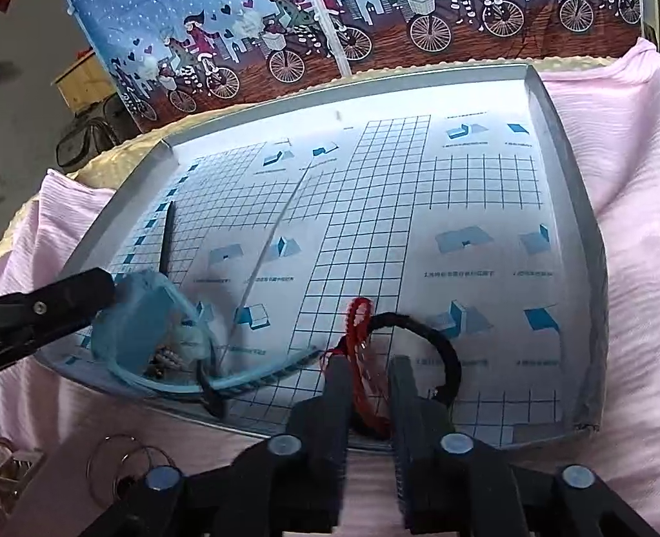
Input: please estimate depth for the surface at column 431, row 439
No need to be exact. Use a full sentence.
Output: Relative to the camera, the surface at column 431, row 439 sits at a depth of 8 centimeters.
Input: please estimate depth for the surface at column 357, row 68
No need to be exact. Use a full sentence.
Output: Relative to the camera, the surface at column 357, row 68 sits at a depth of 87 centimeters.
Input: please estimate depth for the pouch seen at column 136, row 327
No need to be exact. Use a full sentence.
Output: Relative to the camera, the pouch seen at column 136, row 327 sits at a depth of 17 centimeters.
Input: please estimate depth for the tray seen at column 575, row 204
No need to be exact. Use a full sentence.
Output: Relative to the camera, the tray seen at column 575, row 204 sits at a depth of 14 centimeters.
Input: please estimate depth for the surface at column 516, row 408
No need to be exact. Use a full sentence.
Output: Relative to the camera, the surface at column 516, row 408 sits at a depth of 13 centimeters.
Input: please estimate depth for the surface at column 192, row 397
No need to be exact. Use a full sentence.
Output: Relative to the camera, the surface at column 192, row 397 sits at a depth of 16 centimeters.
